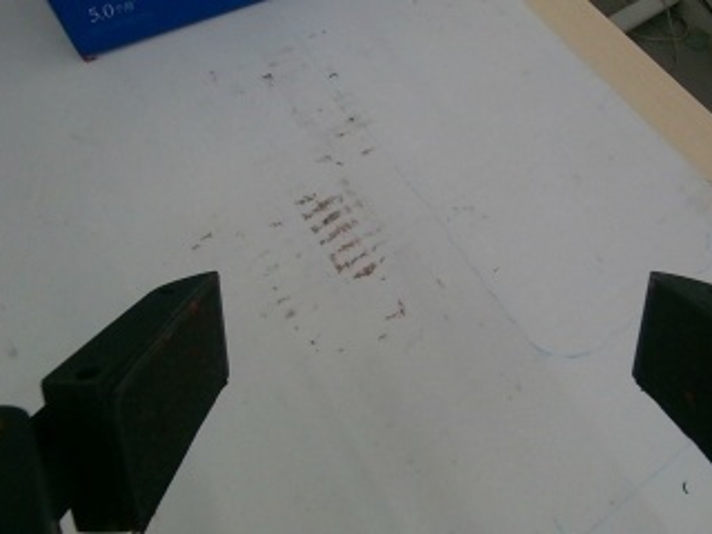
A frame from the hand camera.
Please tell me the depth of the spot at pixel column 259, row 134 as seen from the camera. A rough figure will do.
35 centimetres
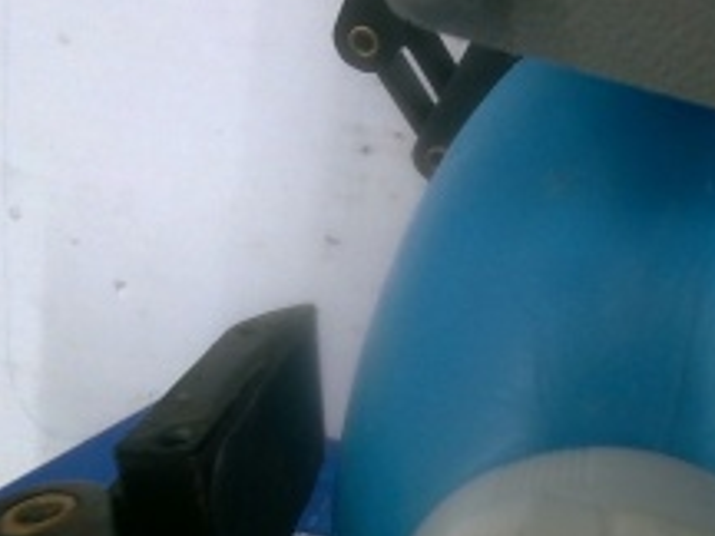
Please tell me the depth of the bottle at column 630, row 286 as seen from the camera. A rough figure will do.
7 centimetres
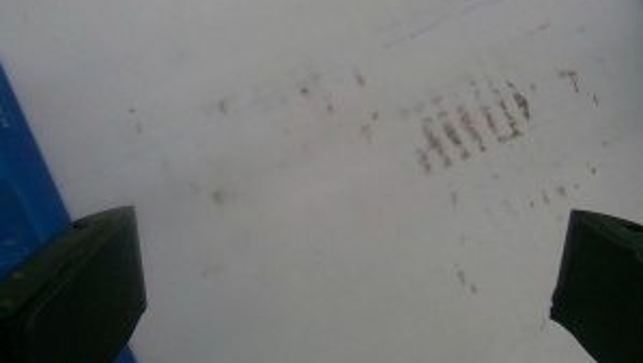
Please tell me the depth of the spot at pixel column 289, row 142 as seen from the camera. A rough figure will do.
26 centimetres
